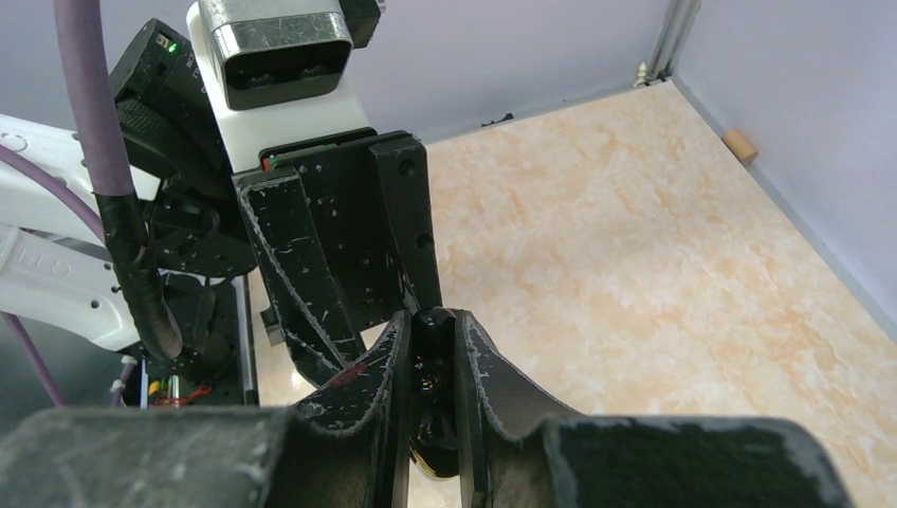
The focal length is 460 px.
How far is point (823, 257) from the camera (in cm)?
57.2
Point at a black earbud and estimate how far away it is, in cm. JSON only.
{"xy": [432, 355], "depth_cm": 13.5}
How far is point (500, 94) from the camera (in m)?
0.76
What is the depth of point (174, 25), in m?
0.53
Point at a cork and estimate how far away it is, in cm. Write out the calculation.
Position in the image: (740, 146)
Edge pixels: (725, 132), (753, 159)
Size in the image = sqrt((753 - 725)**2 + (159 - 132)**2) = 39 px
Real size ~ 5.7 cm
Distance = focal length * real size / size in the image = 460 * 5.7 / 39 = 67.2 cm
